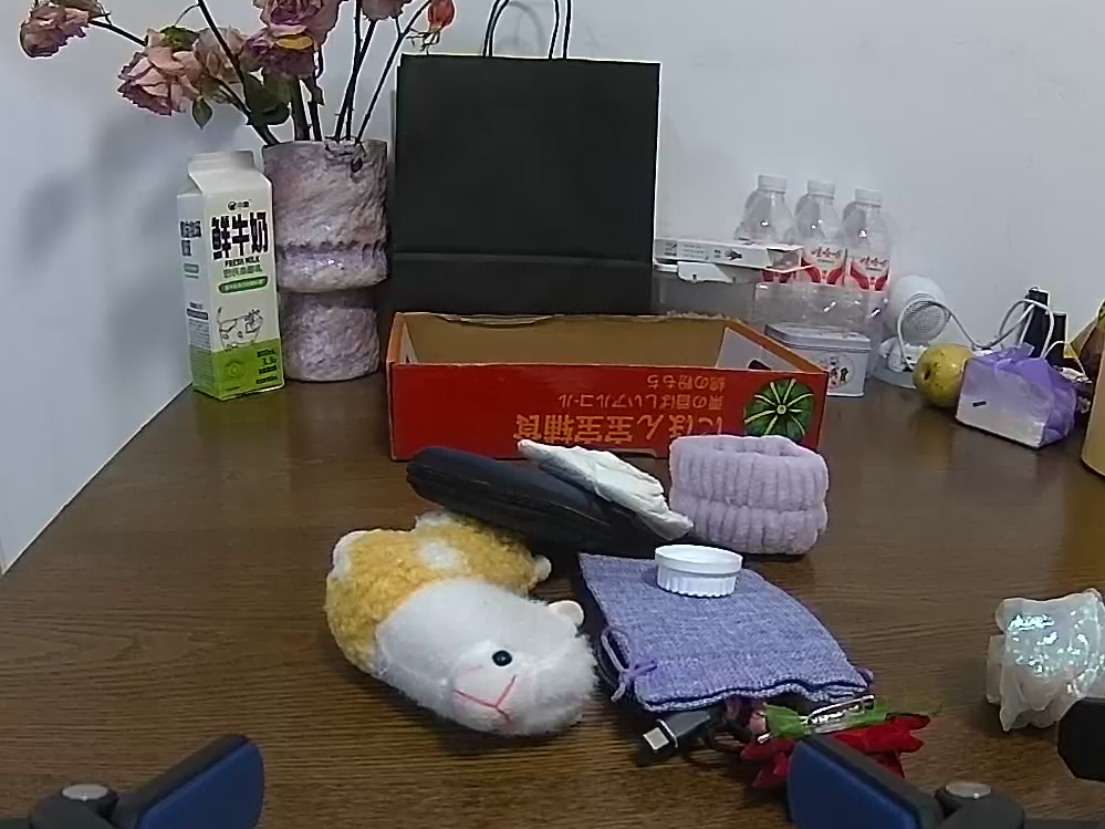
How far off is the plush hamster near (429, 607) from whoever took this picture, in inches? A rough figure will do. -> 12 in from the camera.
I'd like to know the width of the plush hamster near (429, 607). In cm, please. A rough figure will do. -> 11 cm, roughly.
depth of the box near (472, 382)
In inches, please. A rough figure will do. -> It's 22 in away.
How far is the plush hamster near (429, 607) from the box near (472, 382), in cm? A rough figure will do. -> Around 29 cm.
